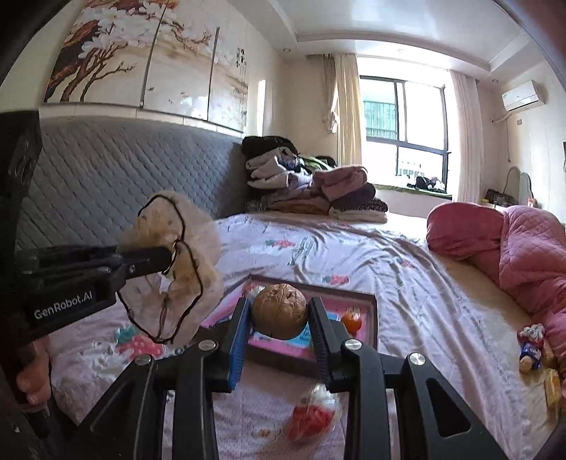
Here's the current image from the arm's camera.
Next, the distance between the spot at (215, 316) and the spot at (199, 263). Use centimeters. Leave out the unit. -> 28.2
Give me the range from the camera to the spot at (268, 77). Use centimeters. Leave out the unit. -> 205.5
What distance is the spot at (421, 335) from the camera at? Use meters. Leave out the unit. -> 0.307
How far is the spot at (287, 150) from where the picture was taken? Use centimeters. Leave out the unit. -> 148.4
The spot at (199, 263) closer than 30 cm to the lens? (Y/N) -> Y
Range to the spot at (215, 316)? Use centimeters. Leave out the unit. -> 38.7
